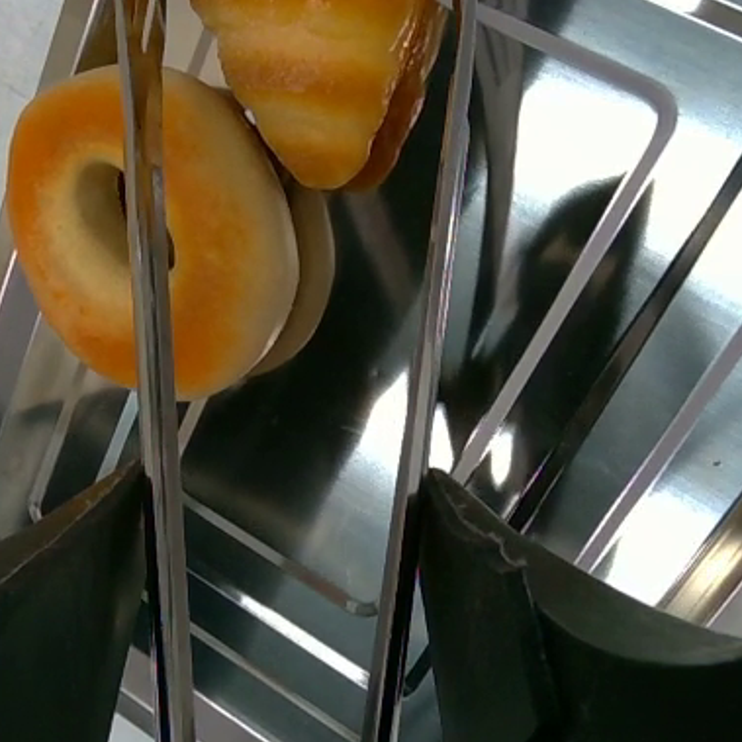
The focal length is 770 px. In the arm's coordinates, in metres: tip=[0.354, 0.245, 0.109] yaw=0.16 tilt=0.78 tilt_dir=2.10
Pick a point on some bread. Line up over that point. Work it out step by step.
Bread: pixel (322, 14)
Spot straight below the gripper: (398, 404)
Error right in the image ≈ -0.010 m
Error up in the image ≈ 0.101 m
Image right, in the arm's axes = (cos(yaw), sin(yaw)) = (cos(0.16), sin(0.16)) = (0.987, 0.159)
Image up, in the arm's axes = (-sin(yaw), cos(yaw)) = (-0.159, 0.987)
Move = error right × image right + error up × image up = -0.010 × (0.987, 0.159) + 0.101 × (-0.159, 0.987) = (-0.026, 0.098) m
Goal = tip + move = (0.354, 0.245) + (-0.026, 0.098) = (0.328, 0.343) m
Length of the move = √((-0.026)² + 0.098²) = 0.101 m
Lined up before moving (within 0.02 m)? 0.101 ≥ 0.02, so no
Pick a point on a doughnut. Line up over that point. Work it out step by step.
Doughnut: pixel (230, 226)
Spot straight below the gripper: (398, 404)
Error right in the image ≈ -0.037 m
Error up in the image ≈ 0.052 m
Image right, in the arm's axes = (cos(yaw), sin(yaw)) = (cos(0.16), sin(0.16)) = (0.987, 0.159)
Image up, in the arm's axes = (-sin(yaw), cos(yaw)) = (-0.159, 0.987)
Move = error right × image right + error up × image up = -0.037 × (0.987, 0.159) + 0.052 × (-0.159, 0.987) = (-0.045, 0.045) m
Goal = tip + move = (0.354, 0.245) + (-0.045, 0.045) = (0.309, 0.290) m
Length of the move = √((-0.045)² + 0.045²) = 0.064 m
Lined up before moving (within 0.02 m)? 0.064 ≥ 0.02, so no
